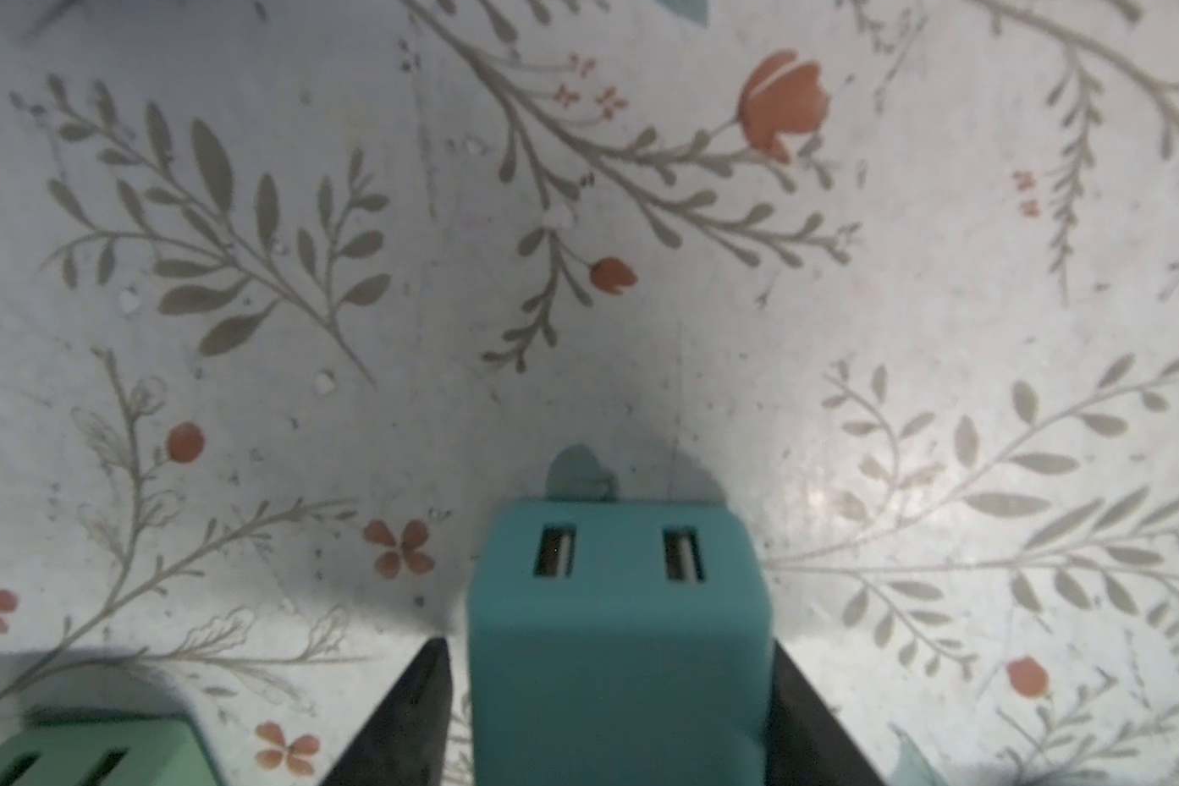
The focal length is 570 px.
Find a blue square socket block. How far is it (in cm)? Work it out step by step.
Pixel: (621, 601)
Endpoints: (471, 677), (771, 677)
Apparent size = 771 - 471 = 300 px
Physical size ≈ 3.8 cm
Distance from the camera = focal length · physical size / apparent size = 570 · 3.8 / 300 = 7.2 cm
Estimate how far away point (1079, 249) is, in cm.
7.9
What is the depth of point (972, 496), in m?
0.09
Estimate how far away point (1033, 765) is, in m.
0.11
